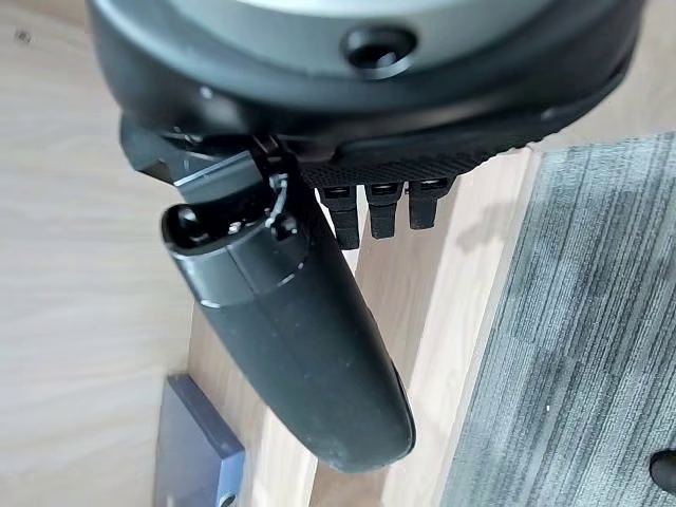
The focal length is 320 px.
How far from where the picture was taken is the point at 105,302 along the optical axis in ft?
1.495

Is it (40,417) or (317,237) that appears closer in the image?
(317,237)

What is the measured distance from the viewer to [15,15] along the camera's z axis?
0.324 meters

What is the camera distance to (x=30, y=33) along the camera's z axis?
1.102ft

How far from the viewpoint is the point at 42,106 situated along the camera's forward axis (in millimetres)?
358

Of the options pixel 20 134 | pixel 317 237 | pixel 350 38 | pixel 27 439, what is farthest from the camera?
pixel 27 439

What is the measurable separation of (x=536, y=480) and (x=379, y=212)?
72.7cm

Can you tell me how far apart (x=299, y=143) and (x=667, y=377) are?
69.8 centimetres

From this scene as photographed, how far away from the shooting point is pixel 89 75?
381mm

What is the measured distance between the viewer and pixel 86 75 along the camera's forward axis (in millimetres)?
379

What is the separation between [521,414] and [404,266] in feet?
1.203

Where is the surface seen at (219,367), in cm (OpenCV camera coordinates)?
(-18.5, 16.5, 50.6)

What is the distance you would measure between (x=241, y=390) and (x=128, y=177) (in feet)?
1.088

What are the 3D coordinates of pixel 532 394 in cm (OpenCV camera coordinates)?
(37.5, 25.1, 61.0)

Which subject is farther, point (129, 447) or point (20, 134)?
point (129, 447)

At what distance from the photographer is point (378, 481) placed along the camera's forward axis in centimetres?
75.1

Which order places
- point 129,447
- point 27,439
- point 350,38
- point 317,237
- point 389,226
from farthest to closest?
point 129,447
point 27,439
point 389,226
point 317,237
point 350,38

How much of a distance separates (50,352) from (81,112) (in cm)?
31.0

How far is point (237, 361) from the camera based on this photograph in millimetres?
67

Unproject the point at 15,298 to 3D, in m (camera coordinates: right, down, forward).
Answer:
(-0.381, 0.043, 0.379)

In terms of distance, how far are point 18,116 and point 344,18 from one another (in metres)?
0.479

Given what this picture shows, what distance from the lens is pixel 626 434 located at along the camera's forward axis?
51.4 centimetres

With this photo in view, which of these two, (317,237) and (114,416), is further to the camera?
(114,416)
